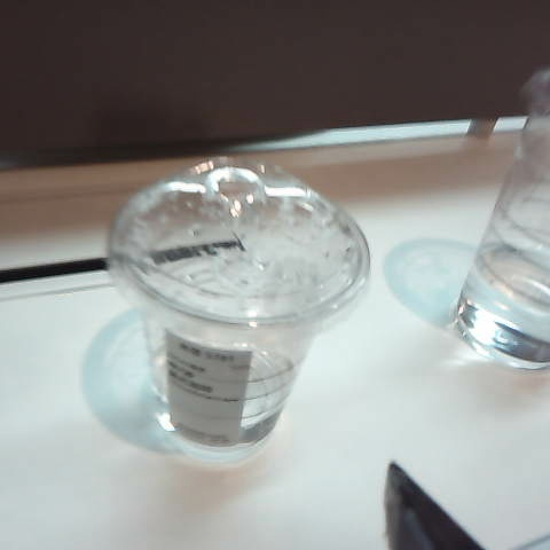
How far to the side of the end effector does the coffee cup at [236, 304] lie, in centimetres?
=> right: 1.1 centimetres
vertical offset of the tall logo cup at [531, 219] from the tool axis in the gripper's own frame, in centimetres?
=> down: 2.1 centimetres
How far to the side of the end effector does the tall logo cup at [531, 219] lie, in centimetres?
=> right: 15.6 centimetres
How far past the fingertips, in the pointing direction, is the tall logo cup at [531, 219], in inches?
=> 6.9 inches
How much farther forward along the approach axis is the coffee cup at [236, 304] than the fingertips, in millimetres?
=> 86 millimetres
